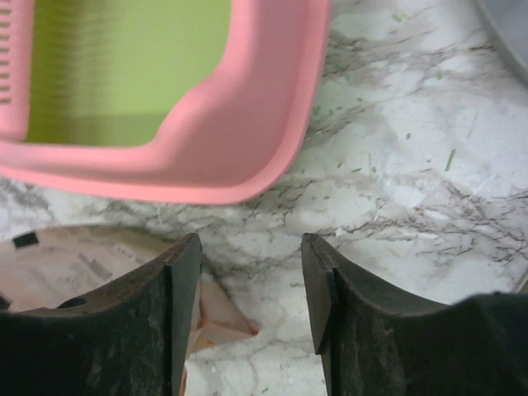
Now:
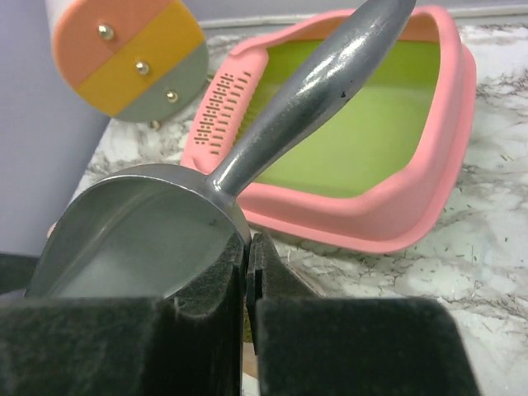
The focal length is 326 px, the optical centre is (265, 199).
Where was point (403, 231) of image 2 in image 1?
[256, 167]
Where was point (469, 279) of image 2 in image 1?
[370, 198]
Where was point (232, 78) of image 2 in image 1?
out of view
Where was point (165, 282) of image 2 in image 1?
out of view
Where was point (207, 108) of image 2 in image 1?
out of view
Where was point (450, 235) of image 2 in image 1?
[341, 145]
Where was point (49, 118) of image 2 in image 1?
out of view
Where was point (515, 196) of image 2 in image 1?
[414, 73]
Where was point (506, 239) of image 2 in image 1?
[408, 136]
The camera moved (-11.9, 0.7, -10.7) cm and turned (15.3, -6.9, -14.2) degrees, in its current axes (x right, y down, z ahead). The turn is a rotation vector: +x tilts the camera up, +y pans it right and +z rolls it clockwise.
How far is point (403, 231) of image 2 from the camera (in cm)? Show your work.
Same point in image 1: (256, 167)
Lens distortion: small
Without the rotation = (256, 167) rotated by (-15.3, 6.9, 14.2) degrees = (293, 258)
Parallax in x = 293 − 403 = -110 px
Pixels from centre = 293 − 265 = 28 px
Depth = (focal length × move right − pixels from centre × move ahead) / parallax = (326 × (-11.9) − 28 × (-10.7)) / (-110) = (-3879.4 − (-299.6)) / (-110) = -3579.8 / (-110) = 32.5 cm
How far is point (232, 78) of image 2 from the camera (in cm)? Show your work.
Same point in image 1: out of view, so can't triangulate
Depth by eye ≈ 49.0 cm
